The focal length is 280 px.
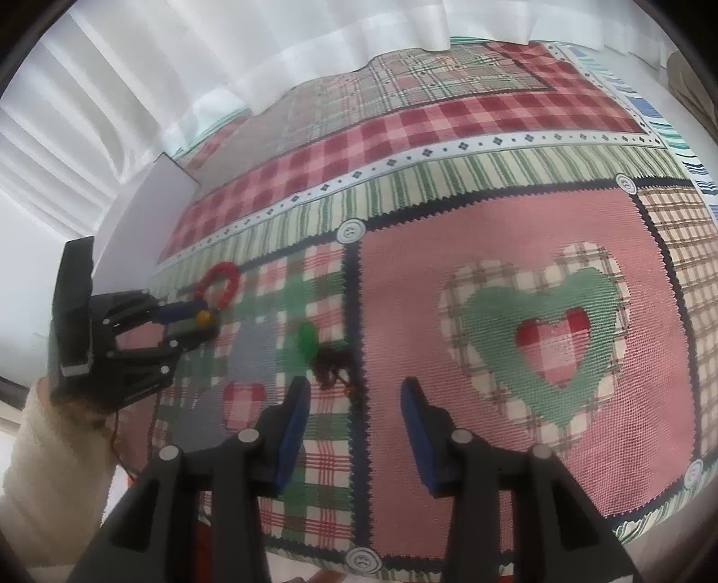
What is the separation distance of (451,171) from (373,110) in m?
0.157

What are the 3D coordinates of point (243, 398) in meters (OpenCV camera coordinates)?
(-0.085, 0.068, 0.193)

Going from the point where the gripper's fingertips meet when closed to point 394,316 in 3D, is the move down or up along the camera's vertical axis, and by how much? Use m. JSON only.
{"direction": "up", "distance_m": 0.032}

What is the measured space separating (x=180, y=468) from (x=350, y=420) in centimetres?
11.0

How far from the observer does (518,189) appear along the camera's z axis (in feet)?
0.526

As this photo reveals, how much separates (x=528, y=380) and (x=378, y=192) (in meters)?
0.174

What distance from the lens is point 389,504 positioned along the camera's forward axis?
127mm

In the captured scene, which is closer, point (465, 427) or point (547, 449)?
point (547, 449)

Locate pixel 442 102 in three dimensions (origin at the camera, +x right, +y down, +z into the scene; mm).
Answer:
(96, -225, 226)

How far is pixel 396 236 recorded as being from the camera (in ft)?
0.612

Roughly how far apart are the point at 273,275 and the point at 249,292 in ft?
0.094

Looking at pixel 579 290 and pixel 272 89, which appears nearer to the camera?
pixel 579 290

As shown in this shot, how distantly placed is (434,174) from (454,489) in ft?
0.680

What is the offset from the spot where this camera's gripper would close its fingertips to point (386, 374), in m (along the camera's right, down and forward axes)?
(0.017, 0.001, 0.028)

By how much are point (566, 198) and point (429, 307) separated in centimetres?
13.5

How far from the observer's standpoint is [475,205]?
170mm

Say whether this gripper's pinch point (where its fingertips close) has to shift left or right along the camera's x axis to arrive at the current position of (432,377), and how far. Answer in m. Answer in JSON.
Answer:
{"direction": "right", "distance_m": 0.042}

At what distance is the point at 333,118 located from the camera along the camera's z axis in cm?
28.9

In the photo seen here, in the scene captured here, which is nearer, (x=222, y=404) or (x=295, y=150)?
(x=222, y=404)

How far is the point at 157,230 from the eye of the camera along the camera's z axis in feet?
1.097

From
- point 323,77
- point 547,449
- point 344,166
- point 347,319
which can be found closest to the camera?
point 547,449

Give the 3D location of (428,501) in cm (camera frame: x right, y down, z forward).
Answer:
(4.0, 10.4, 12.0)

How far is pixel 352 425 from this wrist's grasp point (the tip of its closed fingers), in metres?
0.041

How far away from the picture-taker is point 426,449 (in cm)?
7.7

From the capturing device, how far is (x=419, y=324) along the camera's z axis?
0.521 feet

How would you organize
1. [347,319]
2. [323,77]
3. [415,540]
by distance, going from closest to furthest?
[415,540]
[347,319]
[323,77]

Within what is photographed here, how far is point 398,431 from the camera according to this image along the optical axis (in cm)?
14.2
